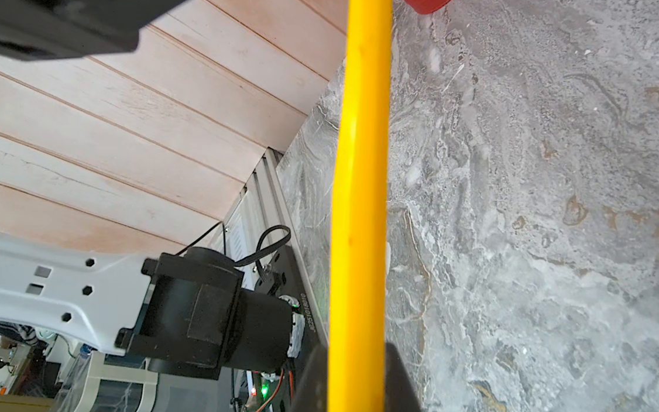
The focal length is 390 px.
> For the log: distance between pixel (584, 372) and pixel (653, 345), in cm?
3.4 cm
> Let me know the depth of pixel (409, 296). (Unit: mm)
304 mm
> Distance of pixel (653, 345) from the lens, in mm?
175 mm
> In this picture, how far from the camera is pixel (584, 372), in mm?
196 mm
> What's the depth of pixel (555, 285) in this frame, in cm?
21.7 cm
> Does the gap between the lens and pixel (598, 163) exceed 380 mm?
no
